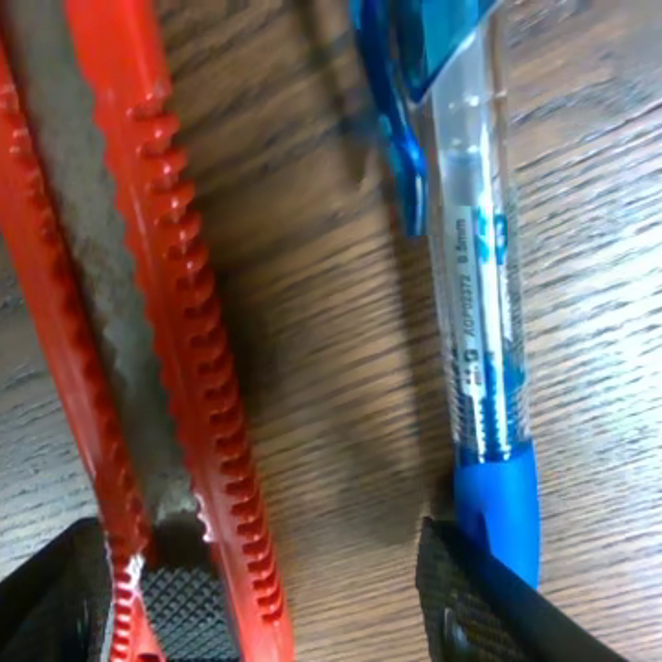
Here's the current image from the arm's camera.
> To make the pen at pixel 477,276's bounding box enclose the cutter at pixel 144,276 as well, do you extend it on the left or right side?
Left
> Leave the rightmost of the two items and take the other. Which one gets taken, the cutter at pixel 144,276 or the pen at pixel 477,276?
The cutter
